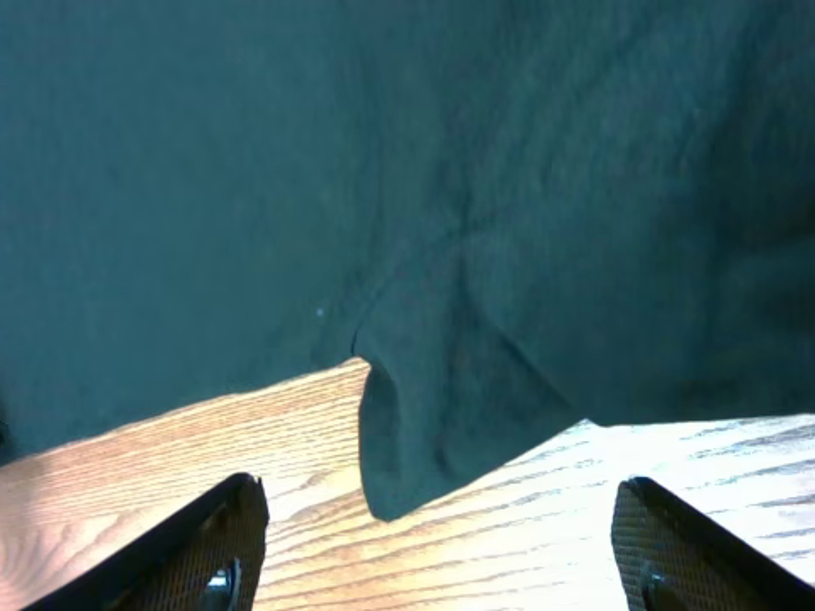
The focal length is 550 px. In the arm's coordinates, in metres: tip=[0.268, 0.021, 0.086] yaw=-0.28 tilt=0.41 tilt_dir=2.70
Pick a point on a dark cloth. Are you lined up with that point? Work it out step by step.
Dark cloth: at (615, 209)
Where the gripper would land: (558, 314)
Gap right in the image ~ 0.014 m
Gap up in the image ~ 0.035 m
Image right, in the arm's axes = (cos(yaw), sin(yaw)) = (cos(-0.28), sin(-0.28)) = (0.961, -0.276)
Image up, in the arm's axes = (-sin(yaw), cos(yaw)) = (0.276, 0.961)
Move = gap right * image right + gap up * image up = 0.014 * (0.961, -0.276) + 0.035 * (0.276, 0.961) = (0.023, 0.030) m
New position = tip + move = (0.268, 0.021) + (0.023, 0.030) = (0.291, 0.051) m
Distance to move = sqrt(0.023**2 + 0.030**2) = 0.038 m
Lined up (within 0.02 m)? 0.038 >= 0.02, so no
